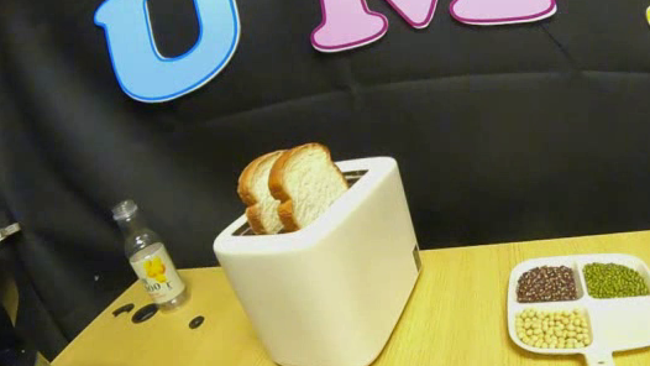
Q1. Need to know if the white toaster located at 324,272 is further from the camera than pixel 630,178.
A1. nope

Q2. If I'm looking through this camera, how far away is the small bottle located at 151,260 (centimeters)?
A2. 53 cm

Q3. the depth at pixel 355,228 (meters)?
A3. 0.32 m

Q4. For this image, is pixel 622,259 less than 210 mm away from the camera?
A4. nope

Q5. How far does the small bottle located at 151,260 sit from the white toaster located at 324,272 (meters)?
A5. 0.35 m

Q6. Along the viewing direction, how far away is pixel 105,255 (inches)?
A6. 31 in

